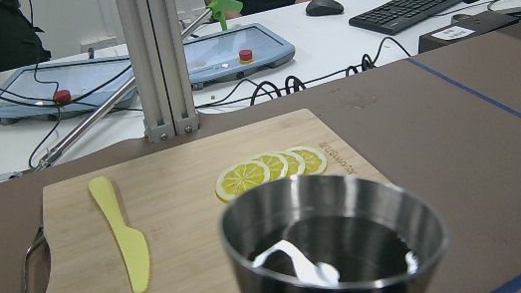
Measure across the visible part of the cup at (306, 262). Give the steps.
Real span ≈ 4.2 cm
Endpoints: (231, 262), (437, 262)
Span in the image = 437 − 231 = 206 px
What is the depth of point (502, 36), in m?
0.823
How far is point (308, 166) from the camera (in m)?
0.497
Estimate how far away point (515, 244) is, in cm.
41.1
